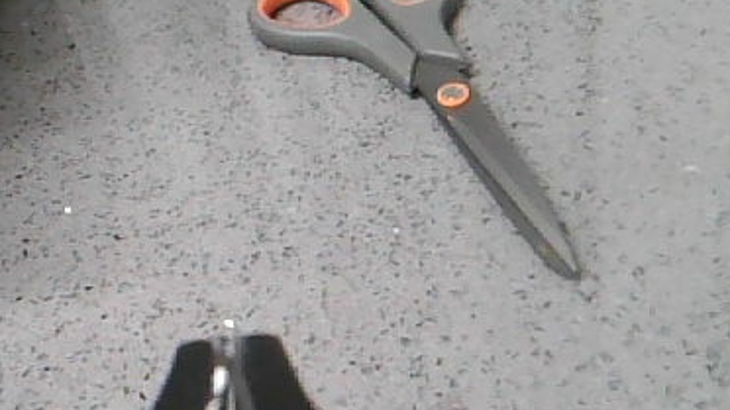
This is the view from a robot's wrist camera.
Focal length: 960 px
[request] how far in front of the tool tip is the scissors at (383, 10), along the approach
(in metres)
[reply] approximately 0.27 meters
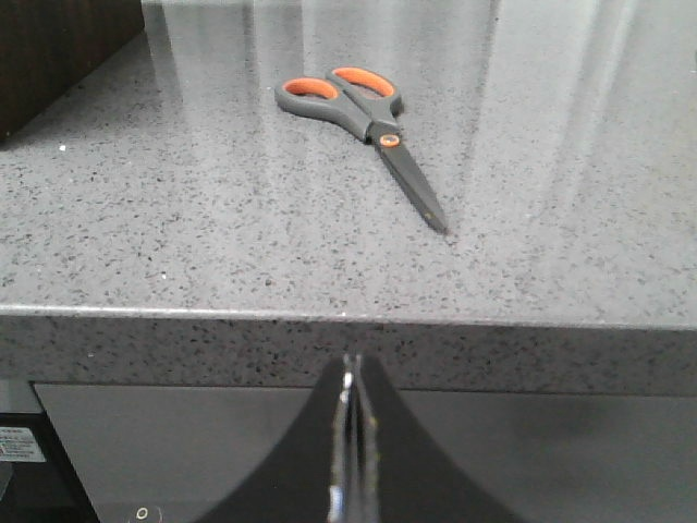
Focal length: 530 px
[request] how far in front of the tool tip is the scissors at (338, 100), along the approach
(in metres)
[reply] approximately 0.25 meters
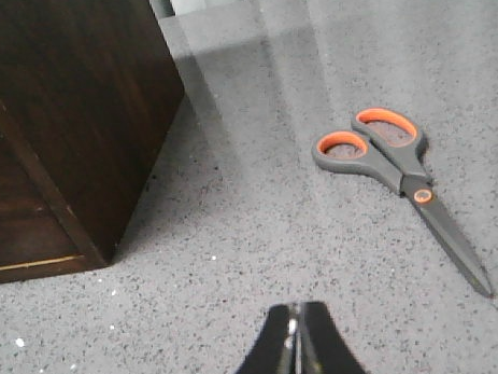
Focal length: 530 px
[request] how far in front of the tool tip is the scissors at (384, 149), along the approach
(in metres)
[reply] approximately 0.27 meters
